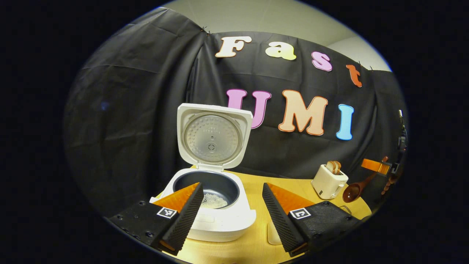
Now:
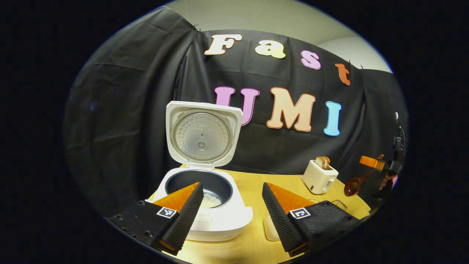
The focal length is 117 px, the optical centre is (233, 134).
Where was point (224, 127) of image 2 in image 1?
[234, 130]
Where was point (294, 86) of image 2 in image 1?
[305, 88]
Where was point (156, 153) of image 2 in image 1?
[168, 153]
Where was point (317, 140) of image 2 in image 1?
[329, 145]
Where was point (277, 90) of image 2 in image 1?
[288, 92]
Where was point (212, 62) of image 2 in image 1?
[223, 64]
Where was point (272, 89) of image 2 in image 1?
[284, 92]
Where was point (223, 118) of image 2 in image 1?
[233, 121]
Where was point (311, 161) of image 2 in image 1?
[322, 166]
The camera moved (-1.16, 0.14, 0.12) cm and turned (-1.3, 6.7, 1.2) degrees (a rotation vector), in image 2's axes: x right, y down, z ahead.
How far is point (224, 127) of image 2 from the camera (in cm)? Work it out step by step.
In image 1: (234, 130)
Lens distortion: small
With the camera's turn undone = (234, 130) rotated by (1.3, -6.7, -1.2) degrees = (220, 127)
Shift in x = 220 - 224 = -4 px, too small to triangulate
Estimated depth: about 34.7 cm
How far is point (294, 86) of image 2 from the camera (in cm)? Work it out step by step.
In image 1: (305, 88)
Lens distortion: too large to triangulate
Estimated depth: about 63.1 cm
